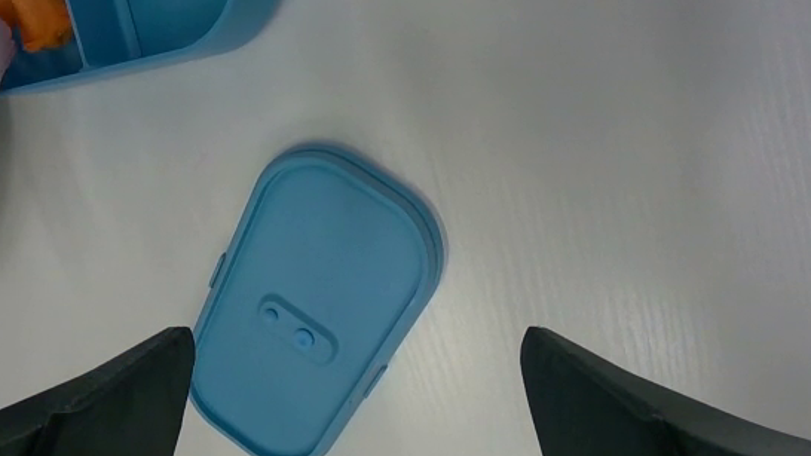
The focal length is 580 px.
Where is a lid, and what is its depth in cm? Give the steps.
Pixel: (329, 272)
Endpoints: (225, 254), (389, 358)
Size in the image = √((389 - 225)² + (358 - 254)²) = 194 px
Actual size ≈ 10.0 cm
Depth = focal length · actual size / size in the image = 580 · 10.0 / 194 = 29.9 cm
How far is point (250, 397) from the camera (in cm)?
33.0
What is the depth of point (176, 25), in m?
0.276
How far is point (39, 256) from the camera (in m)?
0.368
